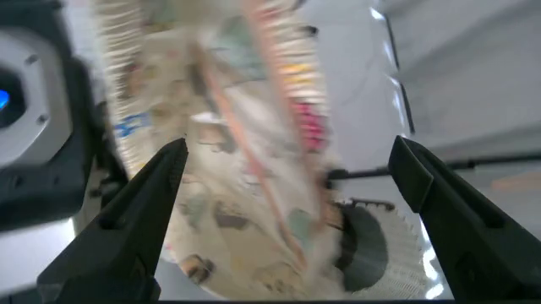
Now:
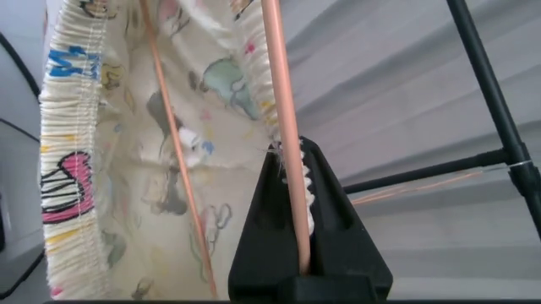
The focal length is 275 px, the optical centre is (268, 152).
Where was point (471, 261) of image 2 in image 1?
out of view
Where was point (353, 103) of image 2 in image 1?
[504, 39]
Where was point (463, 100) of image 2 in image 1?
out of view
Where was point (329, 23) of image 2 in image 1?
out of view
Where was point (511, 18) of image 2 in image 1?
out of view
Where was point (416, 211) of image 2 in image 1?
out of view
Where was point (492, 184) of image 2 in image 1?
out of view
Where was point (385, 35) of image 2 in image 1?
out of view
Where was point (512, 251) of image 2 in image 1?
out of view
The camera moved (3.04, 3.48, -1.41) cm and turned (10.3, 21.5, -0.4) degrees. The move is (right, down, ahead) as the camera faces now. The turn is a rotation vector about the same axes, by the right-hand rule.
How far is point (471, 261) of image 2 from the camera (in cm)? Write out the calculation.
In image 1: out of view, so can't triangulate
Depth ≈ 104.6 cm
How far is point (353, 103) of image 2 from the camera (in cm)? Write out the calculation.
In image 1: (504, 39)
Lens distortion: small
Without the rotation = (504, 39) rotated by (-10.3, -21.5, 0.4) degrees = (357, 110)
Parallax in y = 110 - 103 = 7 px, too small to triangulate
Depth ≈ 143.1 cm
